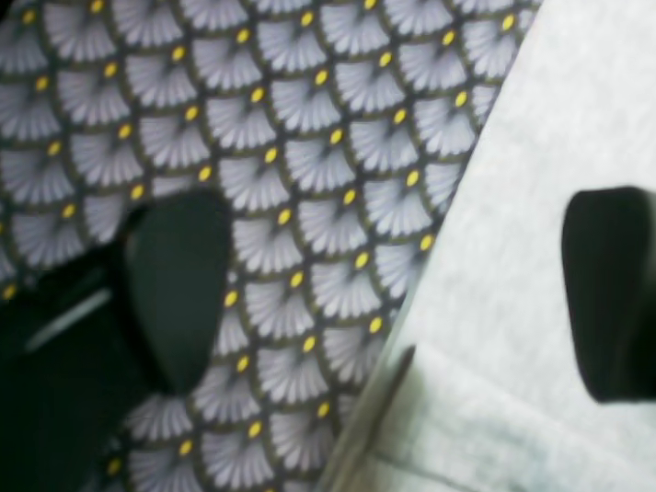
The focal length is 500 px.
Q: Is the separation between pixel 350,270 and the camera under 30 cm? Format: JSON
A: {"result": true}
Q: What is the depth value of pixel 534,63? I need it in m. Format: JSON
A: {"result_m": 0.206}
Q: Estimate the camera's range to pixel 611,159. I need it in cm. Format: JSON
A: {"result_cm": 19.7}
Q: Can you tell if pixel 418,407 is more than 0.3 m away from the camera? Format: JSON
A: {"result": false}
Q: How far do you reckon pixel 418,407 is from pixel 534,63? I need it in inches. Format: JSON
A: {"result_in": 6.1}
